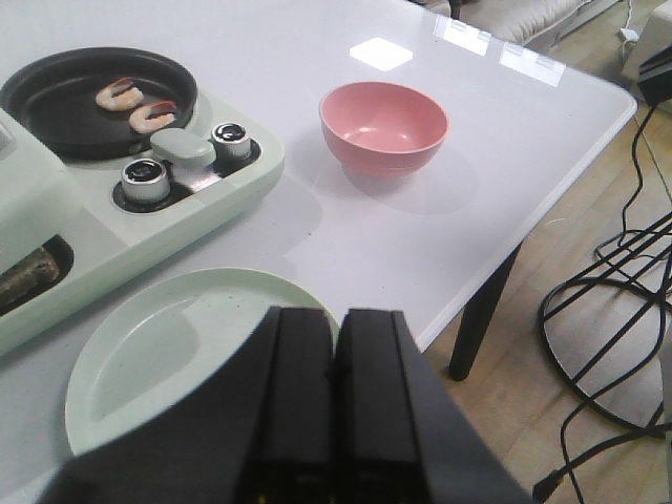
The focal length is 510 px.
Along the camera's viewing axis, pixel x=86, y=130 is 458mm out.
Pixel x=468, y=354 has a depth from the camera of 1171mm.
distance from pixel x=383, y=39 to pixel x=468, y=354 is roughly 725mm
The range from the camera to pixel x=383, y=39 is 793mm.
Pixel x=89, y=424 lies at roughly 327mm from the camera.
